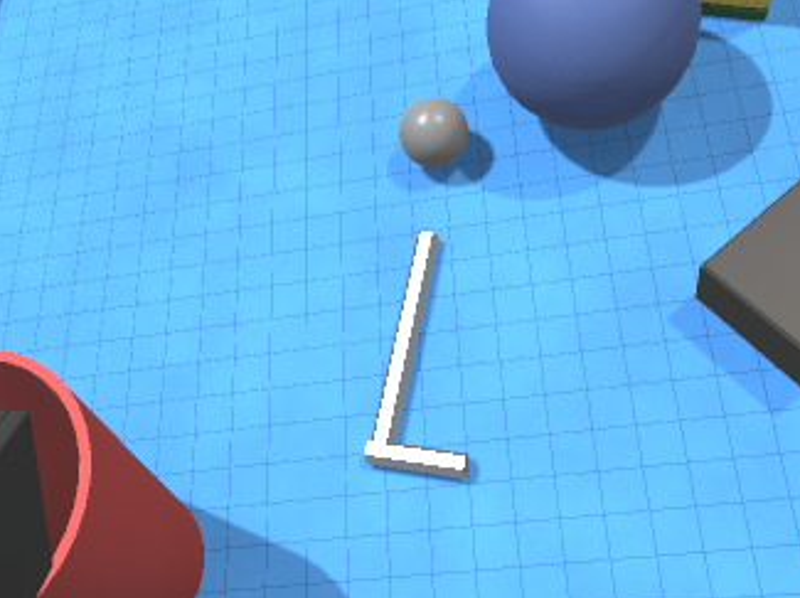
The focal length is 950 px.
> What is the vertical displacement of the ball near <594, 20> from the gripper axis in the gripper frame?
Jog 2.5cm up.
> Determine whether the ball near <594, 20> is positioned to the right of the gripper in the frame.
yep
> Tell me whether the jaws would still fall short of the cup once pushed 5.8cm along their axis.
yep
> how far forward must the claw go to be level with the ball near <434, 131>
25.0cm in the pointing direction.
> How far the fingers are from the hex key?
The fingertips are 21.5cm from the hex key.
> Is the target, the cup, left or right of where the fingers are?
Hmm, left.
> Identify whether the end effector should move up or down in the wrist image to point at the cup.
The answer is down.
